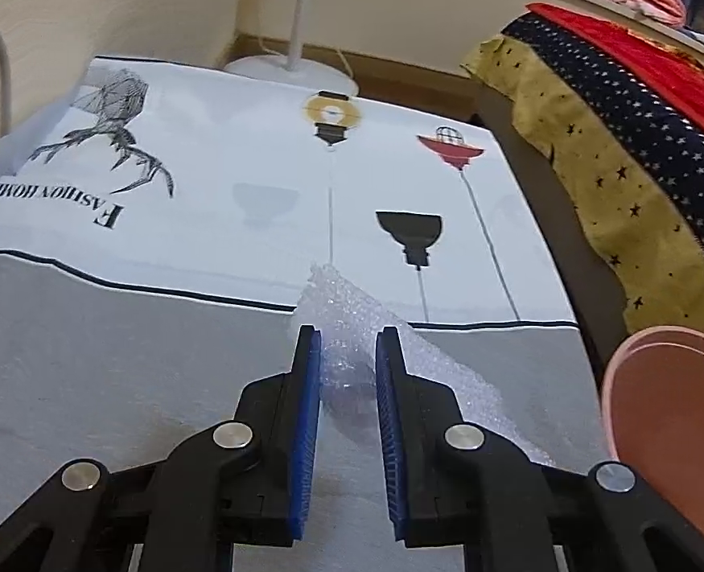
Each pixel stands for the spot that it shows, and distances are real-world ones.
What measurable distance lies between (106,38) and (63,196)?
292mm

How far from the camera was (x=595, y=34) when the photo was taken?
75.7cm

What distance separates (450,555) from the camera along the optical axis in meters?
0.22

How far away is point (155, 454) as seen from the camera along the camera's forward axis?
22.5 cm

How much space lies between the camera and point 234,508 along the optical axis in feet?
0.22

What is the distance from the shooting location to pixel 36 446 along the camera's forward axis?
0.21 meters

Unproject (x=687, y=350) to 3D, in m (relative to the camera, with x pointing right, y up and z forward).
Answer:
(0.309, -0.070, 0.383)

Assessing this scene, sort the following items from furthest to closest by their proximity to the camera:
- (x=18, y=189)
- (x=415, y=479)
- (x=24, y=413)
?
(x=18, y=189)
(x=24, y=413)
(x=415, y=479)

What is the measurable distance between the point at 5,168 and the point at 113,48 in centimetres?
27.8

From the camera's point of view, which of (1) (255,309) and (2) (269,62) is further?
(2) (269,62)

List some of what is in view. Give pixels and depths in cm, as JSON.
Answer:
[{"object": "table", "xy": [44, 360], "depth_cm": 24.1}]

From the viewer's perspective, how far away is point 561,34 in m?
0.81

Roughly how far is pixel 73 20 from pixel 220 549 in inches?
20.64

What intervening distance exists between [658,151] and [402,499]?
635mm

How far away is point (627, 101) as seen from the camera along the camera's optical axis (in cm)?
60.5

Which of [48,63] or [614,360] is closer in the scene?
[614,360]

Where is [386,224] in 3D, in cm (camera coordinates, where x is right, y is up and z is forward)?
(2.8, 5.0, 40.1)

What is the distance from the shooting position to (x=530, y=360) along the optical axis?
319mm
